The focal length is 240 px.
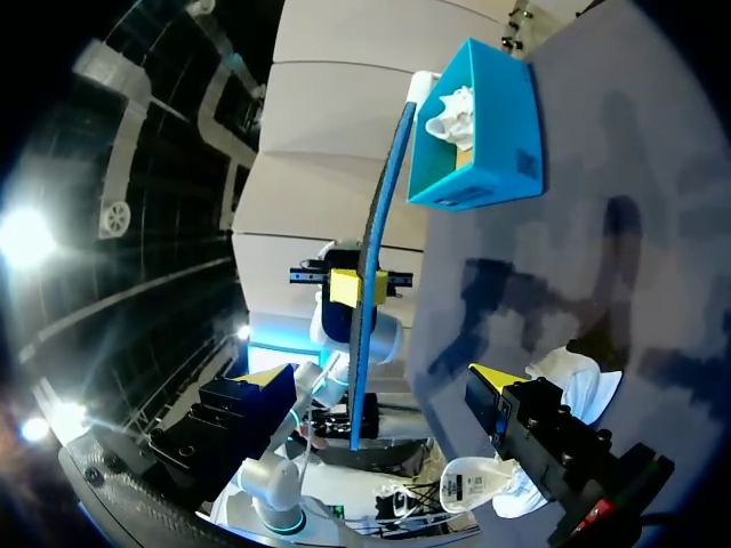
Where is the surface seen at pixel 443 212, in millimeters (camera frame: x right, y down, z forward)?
(200, -219, 736)

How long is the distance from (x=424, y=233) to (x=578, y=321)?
1.507 meters

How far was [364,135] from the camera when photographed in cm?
162.0

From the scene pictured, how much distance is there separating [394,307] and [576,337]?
1664mm

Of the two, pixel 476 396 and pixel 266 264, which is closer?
pixel 476 396

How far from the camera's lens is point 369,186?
168.0 cm

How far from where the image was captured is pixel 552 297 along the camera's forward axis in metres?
0.288

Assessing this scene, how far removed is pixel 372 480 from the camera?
2.273m

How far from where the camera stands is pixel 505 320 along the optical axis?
39.8 cm

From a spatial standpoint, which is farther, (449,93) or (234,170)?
(234,170)

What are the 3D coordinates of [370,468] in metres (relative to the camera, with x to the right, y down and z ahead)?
(-0.143, 2.441, 2.421)

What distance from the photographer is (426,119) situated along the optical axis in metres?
0.591

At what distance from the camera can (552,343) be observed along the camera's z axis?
27.5 centimetres

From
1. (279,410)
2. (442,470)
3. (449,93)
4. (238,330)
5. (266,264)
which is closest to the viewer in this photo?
(279,410)

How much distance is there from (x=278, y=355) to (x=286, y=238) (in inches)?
40.32

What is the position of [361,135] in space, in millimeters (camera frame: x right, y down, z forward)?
(-156, -1128, 1615)

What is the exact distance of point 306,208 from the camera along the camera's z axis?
156.6cm

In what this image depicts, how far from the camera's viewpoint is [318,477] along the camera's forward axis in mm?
2224

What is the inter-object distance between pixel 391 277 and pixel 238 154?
5.577 meters

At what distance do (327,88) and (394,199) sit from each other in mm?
1064

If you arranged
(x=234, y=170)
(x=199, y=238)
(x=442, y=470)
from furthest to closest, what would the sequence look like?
1. (x=234, y=170)
2. (x=199, y=238)
3. (x=442, y=470)

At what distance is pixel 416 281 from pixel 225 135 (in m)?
4.725

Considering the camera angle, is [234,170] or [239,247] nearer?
[239,247]
